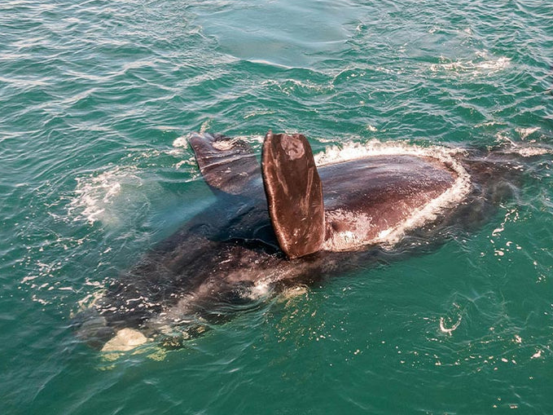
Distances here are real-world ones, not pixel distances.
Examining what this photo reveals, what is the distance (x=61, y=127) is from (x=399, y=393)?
41.3ft

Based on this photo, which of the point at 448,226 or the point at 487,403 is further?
the point at 448,226

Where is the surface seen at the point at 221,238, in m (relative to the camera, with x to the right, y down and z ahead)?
(-0.99, 0.58, 10.38)

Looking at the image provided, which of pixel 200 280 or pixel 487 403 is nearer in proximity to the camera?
pixel 487 403

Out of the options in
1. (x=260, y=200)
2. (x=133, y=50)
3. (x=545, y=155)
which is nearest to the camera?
(x=260, y=200)

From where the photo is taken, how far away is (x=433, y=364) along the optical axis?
858 cm

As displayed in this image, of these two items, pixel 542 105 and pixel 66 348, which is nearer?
pixel 66 348

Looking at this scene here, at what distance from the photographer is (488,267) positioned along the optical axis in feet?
33.9

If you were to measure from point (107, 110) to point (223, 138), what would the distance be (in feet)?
14.4

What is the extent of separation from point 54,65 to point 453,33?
1445cm

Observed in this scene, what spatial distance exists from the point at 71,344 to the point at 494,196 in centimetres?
913

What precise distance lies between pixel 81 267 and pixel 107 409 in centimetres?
340

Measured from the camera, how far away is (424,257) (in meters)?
10.7

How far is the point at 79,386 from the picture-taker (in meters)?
8.91

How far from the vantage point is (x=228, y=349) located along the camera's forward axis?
9.31 m

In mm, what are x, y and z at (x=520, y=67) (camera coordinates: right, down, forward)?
(8234, -4759, 17777)

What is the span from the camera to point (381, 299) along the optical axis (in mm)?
9923

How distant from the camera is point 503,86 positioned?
16791mm

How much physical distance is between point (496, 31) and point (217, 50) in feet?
34.7

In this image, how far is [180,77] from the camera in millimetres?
18775

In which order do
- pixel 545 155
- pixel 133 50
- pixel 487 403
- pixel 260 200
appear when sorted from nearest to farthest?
1. pixel 487 403
2. pixel 260 200
3. pixel 545 155
4. pixel 133 50

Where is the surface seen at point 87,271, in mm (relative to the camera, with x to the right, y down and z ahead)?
(-3570, 1217, 10997)

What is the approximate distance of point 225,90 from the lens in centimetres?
1769
